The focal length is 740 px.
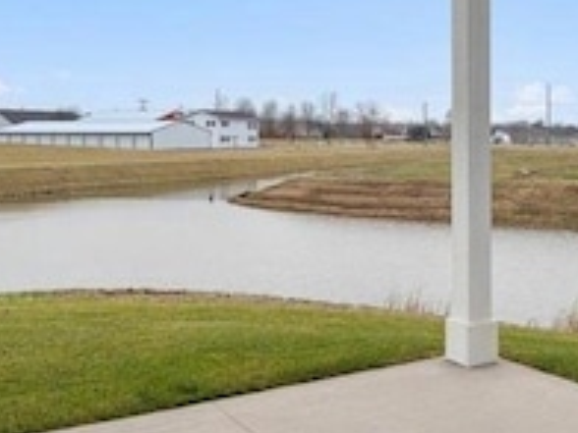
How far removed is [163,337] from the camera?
15.8ft

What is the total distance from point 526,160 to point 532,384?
28885 millimetres

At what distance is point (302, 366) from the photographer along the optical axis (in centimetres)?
394

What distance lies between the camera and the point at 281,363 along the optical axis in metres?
4.01

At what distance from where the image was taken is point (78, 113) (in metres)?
82.9

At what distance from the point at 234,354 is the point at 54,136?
61035mm

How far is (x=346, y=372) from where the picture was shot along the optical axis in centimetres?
390

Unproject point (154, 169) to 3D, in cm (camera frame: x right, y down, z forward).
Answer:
(-542, -216, 3334)

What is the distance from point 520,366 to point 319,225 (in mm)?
13053

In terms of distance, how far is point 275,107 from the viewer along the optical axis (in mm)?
79372

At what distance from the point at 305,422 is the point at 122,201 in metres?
20.8

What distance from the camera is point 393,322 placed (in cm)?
584

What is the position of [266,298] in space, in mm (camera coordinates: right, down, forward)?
(-152, 849, 8119)

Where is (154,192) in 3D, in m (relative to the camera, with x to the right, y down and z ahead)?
(-4.39, -0.94, 27.17)

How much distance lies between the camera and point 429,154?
37.9 metres

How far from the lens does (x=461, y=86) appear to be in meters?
3.69
